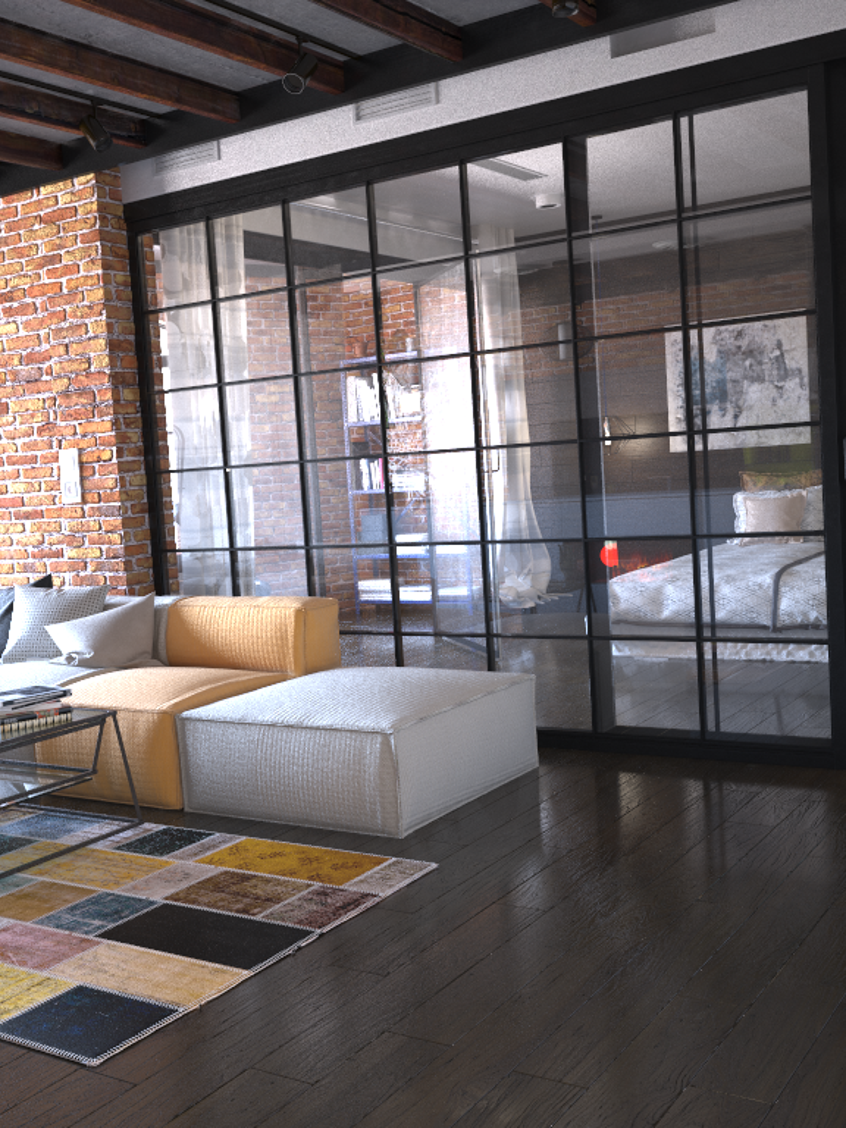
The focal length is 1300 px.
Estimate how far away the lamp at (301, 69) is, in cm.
470.6
